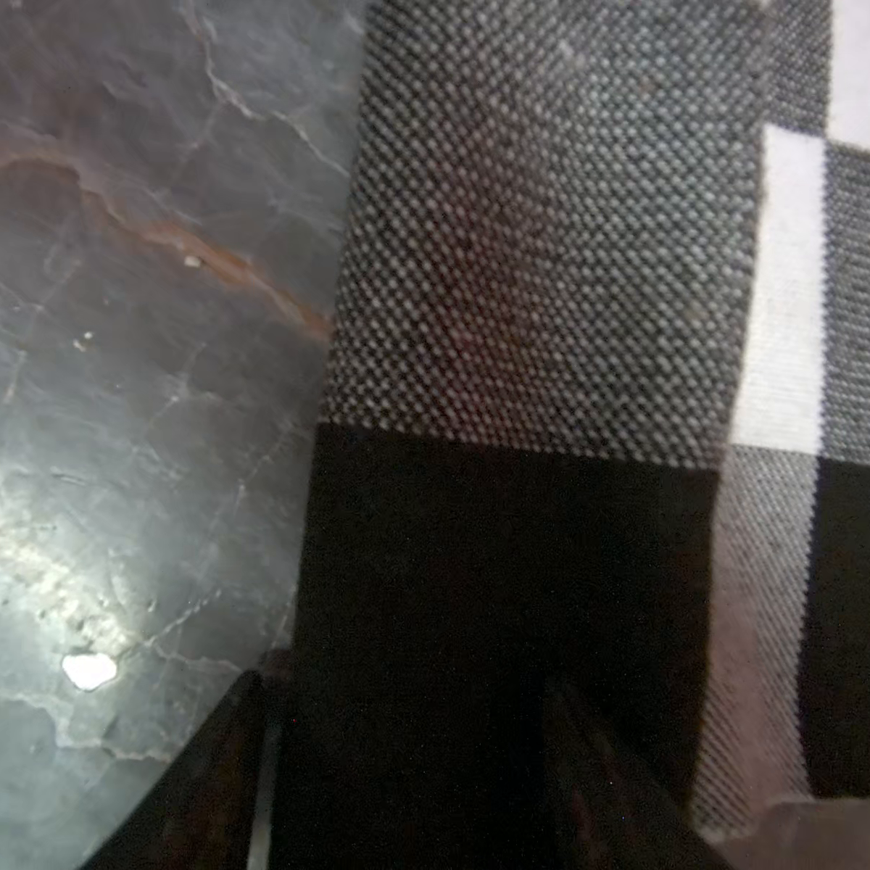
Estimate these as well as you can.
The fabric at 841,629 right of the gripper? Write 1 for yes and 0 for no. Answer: 1
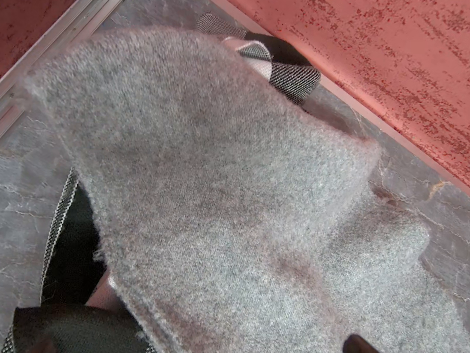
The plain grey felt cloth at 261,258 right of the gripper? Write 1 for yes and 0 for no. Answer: 1
